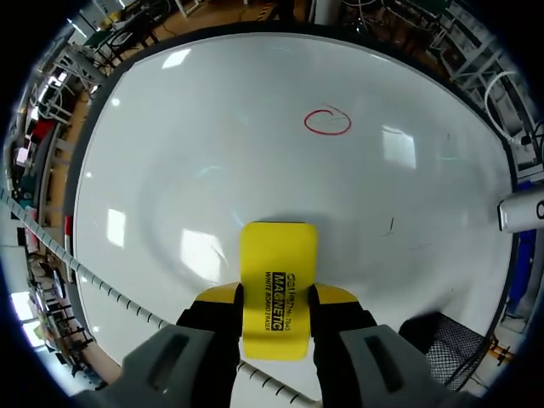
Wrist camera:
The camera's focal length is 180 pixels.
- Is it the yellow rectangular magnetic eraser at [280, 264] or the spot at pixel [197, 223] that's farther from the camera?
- The spot at pixel [197, 223]
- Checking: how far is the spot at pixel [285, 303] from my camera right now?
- Around 96 millimeters
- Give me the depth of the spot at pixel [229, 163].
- Around 144 millimeters
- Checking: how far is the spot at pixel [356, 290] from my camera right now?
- Around 129 millimeters
